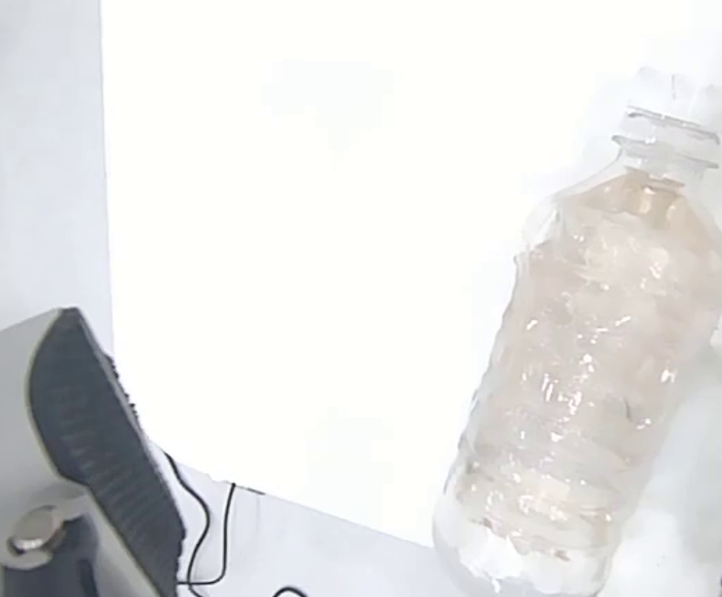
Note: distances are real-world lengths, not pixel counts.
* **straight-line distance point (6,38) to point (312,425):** 107 cm
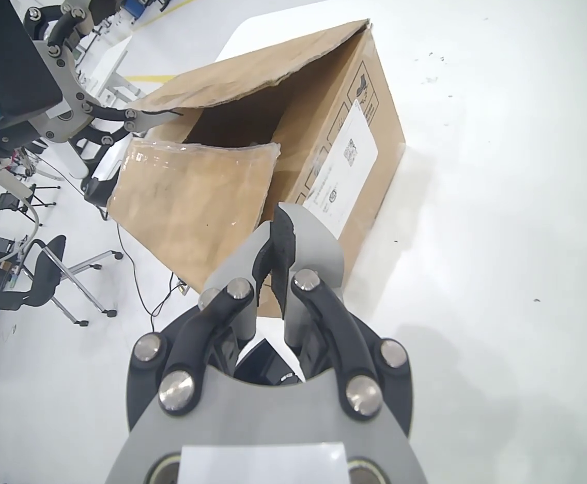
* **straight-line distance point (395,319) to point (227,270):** 22 cm
